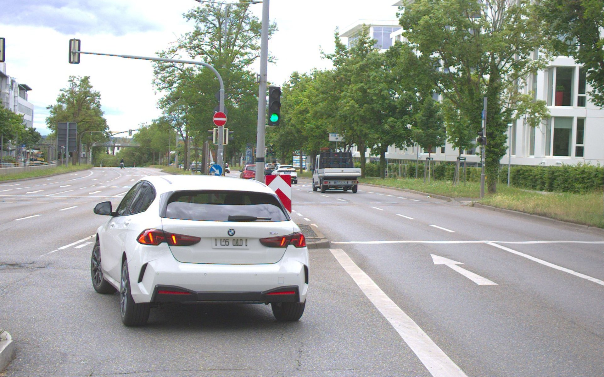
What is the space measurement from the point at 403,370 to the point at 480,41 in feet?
143

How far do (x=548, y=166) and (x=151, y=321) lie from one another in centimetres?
5678

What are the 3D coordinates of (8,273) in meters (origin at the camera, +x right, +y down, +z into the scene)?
(-4.21, 1.27, 15.55)

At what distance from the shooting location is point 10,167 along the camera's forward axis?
77215 mm

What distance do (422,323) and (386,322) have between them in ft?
1.22

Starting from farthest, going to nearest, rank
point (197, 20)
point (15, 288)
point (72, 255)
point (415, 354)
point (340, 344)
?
point (197, 20) → point (72, 255) → point (15, 288) → point (340, 344) → point (415, 354)

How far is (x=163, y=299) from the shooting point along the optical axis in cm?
953

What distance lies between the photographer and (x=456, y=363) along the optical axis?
8.84 meters

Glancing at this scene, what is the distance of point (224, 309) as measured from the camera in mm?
9586

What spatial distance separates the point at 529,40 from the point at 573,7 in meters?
18.6

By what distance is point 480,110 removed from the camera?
162ft

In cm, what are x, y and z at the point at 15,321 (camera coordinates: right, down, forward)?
(-288, 138, 1090)

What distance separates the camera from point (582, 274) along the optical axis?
15.9 meters

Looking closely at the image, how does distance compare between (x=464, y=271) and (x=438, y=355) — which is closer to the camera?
(x=438, y=355)

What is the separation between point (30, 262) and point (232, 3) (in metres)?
42.4

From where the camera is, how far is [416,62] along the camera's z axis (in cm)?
4878

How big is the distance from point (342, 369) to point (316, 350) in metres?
1.01

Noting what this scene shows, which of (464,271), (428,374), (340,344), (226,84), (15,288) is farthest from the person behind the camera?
(226,84)

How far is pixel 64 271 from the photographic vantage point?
16.2 meters

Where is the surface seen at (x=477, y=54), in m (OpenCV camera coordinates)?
(8.00, -5.83, 48.60)

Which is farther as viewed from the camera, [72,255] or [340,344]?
[72,255]

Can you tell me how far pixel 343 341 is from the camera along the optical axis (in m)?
10.0

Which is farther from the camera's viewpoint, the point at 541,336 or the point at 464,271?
the point at 464,271
